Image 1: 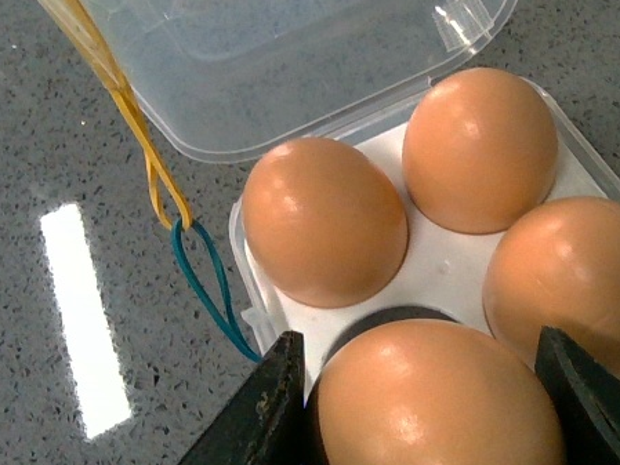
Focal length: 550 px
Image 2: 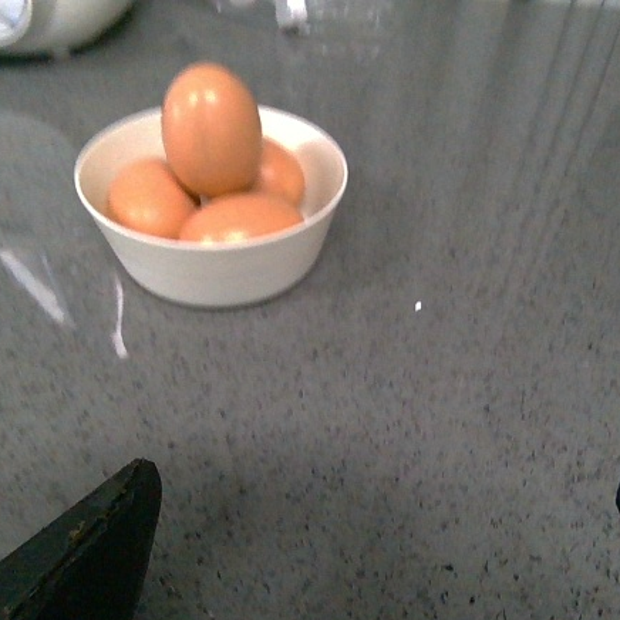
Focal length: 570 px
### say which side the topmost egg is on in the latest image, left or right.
Left

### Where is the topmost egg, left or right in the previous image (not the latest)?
Right

